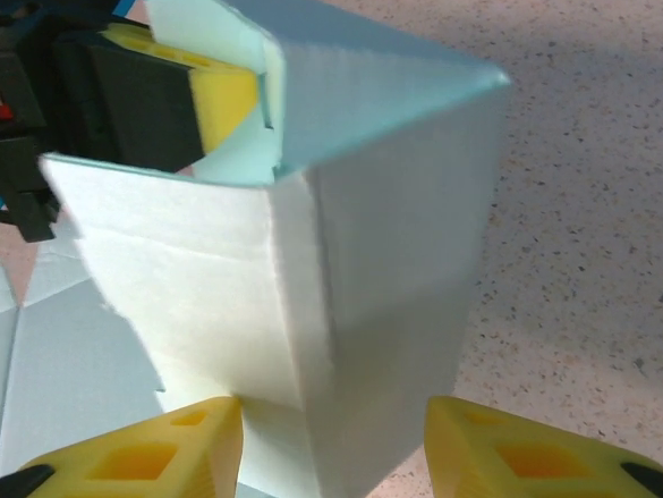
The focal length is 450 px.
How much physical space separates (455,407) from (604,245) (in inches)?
6.96

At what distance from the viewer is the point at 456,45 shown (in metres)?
0.310

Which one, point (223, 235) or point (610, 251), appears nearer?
point (223, 235)

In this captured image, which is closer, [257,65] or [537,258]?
[257,65]

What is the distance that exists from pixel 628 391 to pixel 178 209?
0.208m

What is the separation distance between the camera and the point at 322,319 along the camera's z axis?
0.073m

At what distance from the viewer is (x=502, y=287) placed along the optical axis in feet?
0.767

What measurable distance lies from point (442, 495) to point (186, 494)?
0.047 metres

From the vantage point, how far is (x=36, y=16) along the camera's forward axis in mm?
162

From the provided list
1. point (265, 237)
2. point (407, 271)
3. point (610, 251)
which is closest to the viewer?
point (265, 237)

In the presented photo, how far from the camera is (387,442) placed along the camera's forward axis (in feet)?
0.367

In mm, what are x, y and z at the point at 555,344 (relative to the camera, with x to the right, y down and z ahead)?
(107, 46, 212)

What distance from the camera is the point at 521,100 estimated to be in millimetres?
268

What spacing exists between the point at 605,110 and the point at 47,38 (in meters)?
0.265

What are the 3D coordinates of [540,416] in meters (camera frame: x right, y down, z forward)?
(0.096, 0.077, 0.204)

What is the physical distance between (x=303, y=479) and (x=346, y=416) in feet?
0.076

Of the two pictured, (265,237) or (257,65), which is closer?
(265,237)

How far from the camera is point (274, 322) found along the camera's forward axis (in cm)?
7.1

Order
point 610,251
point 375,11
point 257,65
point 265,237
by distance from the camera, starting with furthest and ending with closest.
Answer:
point 375,11 > point 610,251 > point 257,65 > point 265,237

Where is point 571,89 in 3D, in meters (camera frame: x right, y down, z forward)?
(0.138, -0.092, 0.255)

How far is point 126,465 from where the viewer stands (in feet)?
0.237

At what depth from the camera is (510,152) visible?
259mm

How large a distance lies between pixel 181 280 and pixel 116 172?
2.0 cm
